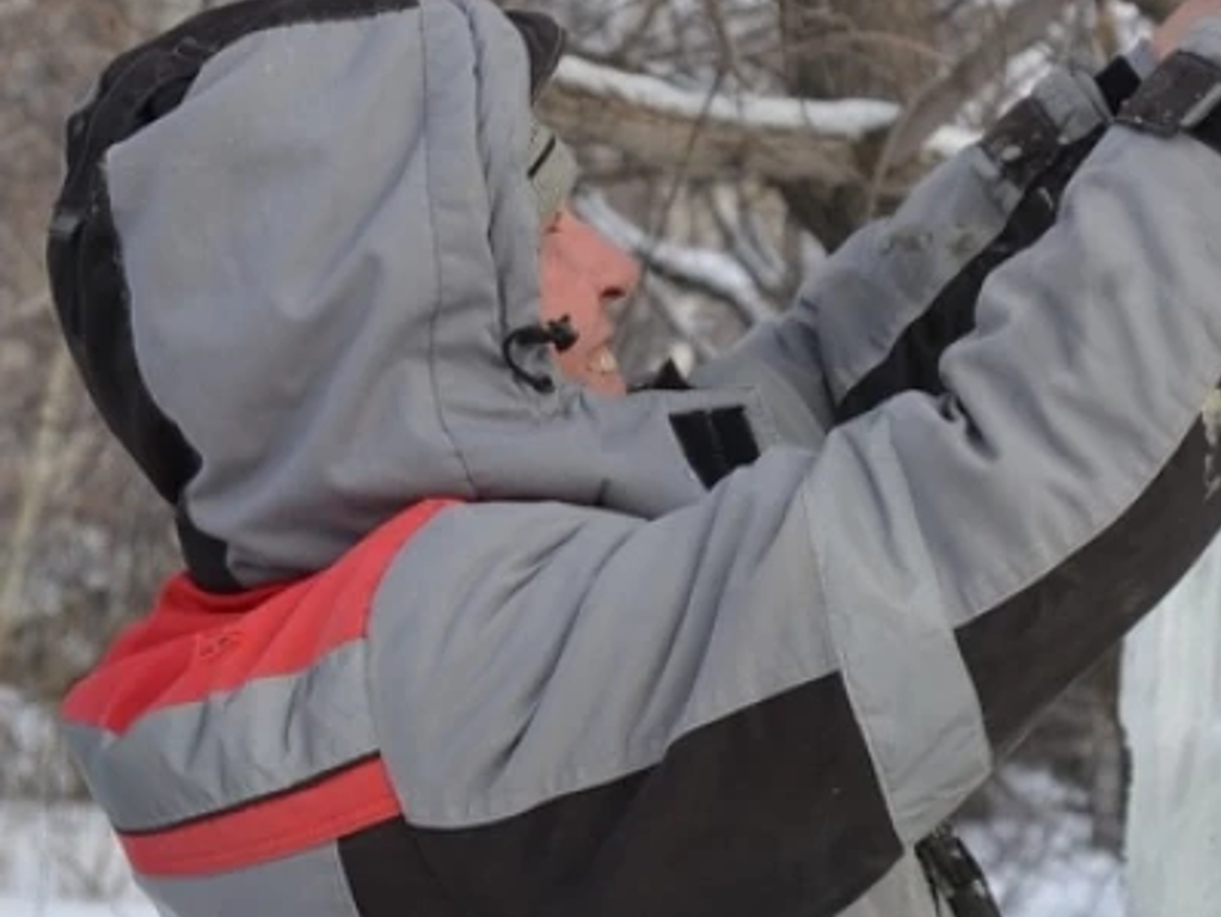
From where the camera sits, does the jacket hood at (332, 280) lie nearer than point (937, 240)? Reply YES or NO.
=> YES.
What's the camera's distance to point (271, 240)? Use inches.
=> 78.0 in.
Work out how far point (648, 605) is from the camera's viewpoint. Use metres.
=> 1.872 m.
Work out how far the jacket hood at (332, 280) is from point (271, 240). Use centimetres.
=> 3.9 cm.
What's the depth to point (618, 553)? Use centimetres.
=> 190.5 cm.
